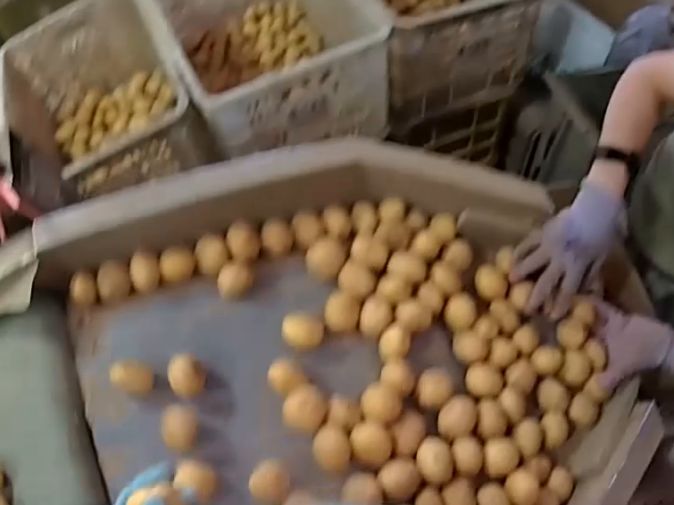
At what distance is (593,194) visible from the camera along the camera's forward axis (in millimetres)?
636

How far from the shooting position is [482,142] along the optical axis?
51.86 inches

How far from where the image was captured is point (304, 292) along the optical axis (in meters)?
0.667

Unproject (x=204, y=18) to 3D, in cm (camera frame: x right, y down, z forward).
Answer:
(-30.9, -57.3, 120.9)

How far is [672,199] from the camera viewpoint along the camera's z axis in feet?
2.570

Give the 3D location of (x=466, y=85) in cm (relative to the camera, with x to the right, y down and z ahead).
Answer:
(26.4, -35.0, 107.8)

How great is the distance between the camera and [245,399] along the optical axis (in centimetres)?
60.3

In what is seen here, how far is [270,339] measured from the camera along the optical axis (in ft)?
2.075

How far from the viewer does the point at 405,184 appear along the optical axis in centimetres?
70.7

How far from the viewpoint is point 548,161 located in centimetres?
115.3

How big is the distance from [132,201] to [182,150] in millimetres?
334

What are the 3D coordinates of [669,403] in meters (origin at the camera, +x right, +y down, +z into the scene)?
(0.546, 0.223, 0.749)

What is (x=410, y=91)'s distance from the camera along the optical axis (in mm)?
1070
